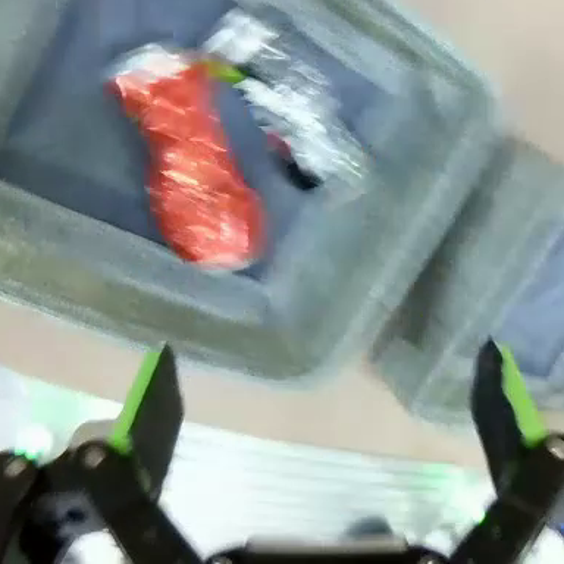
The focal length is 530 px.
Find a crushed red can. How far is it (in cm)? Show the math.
Pixel: (210, 215)
Endpoints: (150, 174), (228, 143)
Span in the image = √((228 - 150)² + (174 - 143)²) = 84 px
Actual span ≈ 4.6 cm
Depth = focal length · actual span / span in the image = 530 · 4.6 / 84 = 29.0 cm
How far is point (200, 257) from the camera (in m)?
0.301
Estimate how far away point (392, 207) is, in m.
0.333
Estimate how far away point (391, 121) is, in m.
0.344
